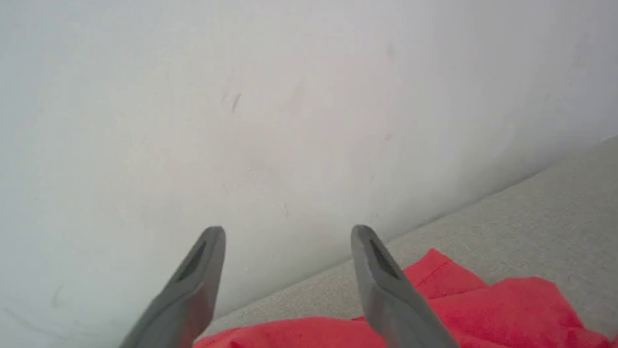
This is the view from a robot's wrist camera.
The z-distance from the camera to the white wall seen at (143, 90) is 21.6 centimeters.
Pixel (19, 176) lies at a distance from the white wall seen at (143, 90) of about 10.5 centimeters.
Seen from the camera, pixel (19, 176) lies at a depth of 21.3 centimeters.
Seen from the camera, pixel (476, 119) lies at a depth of 36.6 centimeters.
